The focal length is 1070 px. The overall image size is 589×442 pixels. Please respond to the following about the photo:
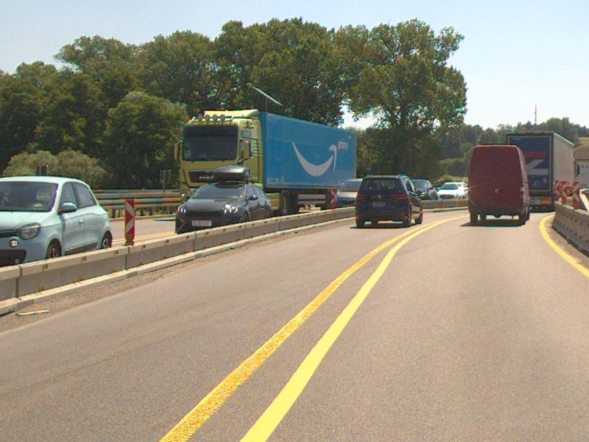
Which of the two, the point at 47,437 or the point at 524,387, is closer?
the point at 47,437

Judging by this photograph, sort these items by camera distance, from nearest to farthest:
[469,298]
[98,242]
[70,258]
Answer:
1. [469,298]
2. [70,258]
3. [98,242]

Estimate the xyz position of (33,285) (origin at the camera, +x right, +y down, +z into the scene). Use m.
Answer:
(-3.15, 0.74, 13.58)

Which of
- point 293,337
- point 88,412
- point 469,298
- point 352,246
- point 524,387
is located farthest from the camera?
point 352,246

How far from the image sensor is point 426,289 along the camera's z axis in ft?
51.6

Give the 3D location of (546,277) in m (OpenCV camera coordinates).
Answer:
(4.22, 0.91, 17.59)

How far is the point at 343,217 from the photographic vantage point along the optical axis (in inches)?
1511

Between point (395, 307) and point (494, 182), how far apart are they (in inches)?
888

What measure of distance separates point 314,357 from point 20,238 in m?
8.07

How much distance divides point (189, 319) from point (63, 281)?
8.89ft

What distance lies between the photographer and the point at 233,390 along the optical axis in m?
8.31

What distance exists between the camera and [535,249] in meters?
23.9

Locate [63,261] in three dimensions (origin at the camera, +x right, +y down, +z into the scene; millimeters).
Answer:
(-2978, 498, 14409)

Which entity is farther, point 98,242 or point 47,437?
point 98,242

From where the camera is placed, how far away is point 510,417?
737 centimetres

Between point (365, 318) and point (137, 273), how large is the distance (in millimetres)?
5768

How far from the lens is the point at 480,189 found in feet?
117

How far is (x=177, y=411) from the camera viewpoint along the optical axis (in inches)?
297

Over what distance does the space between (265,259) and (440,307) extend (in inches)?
320

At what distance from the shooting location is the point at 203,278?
17.9 metres

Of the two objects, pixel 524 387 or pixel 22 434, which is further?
pixel 524 387

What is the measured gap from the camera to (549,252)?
75.7ft

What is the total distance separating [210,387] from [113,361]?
4.66ft
